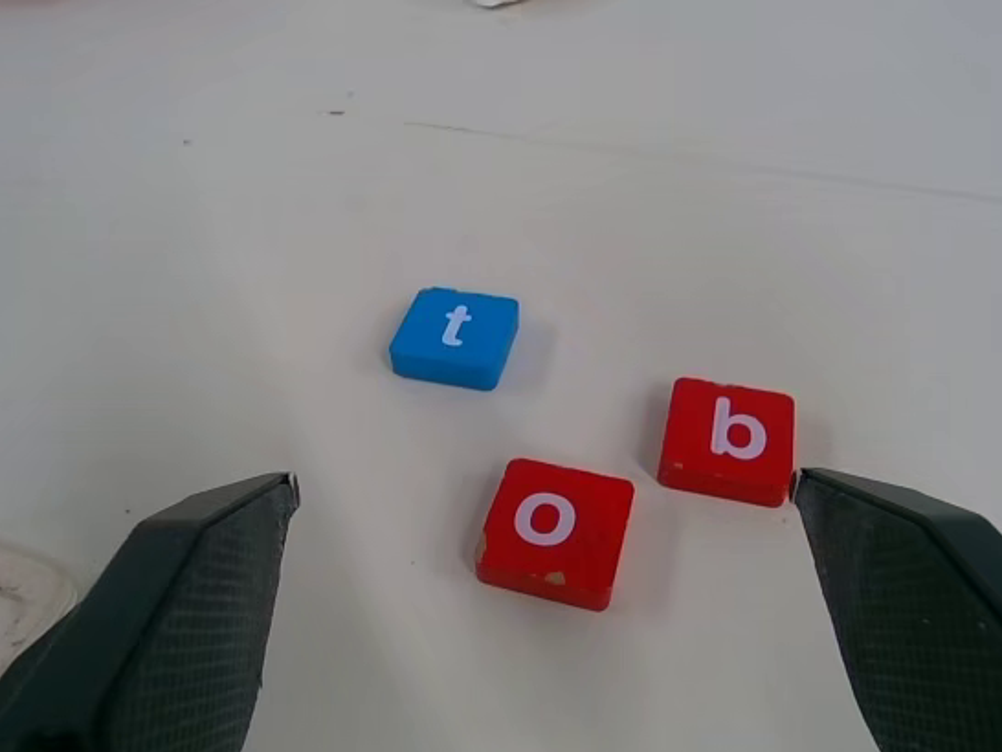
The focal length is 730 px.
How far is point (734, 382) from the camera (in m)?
0.206
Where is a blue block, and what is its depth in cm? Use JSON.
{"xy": [454, 340], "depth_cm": 20.1}
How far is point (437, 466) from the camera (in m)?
0.189
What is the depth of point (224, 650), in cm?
7.7
